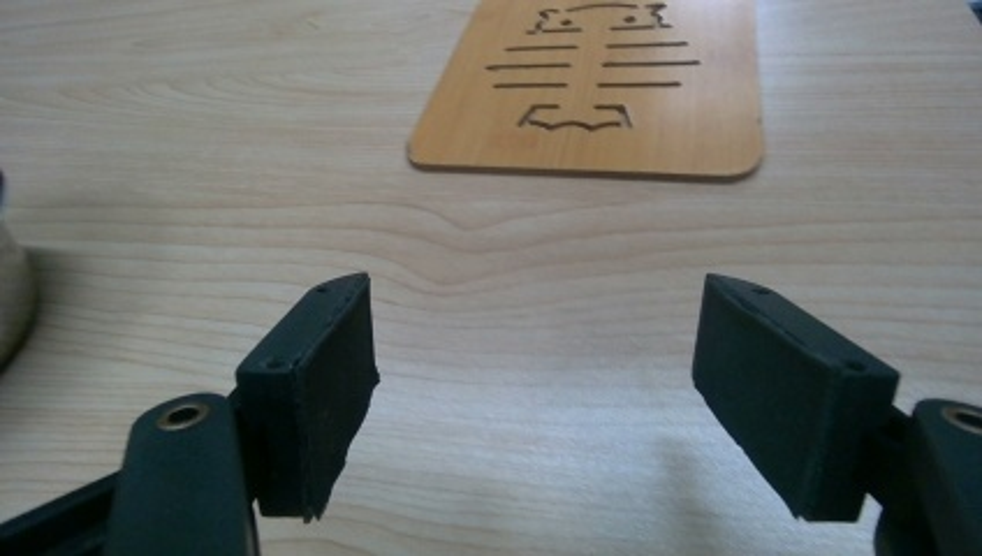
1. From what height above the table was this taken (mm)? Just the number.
138
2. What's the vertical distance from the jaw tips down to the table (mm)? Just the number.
44
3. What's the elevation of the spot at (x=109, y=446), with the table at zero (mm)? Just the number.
0
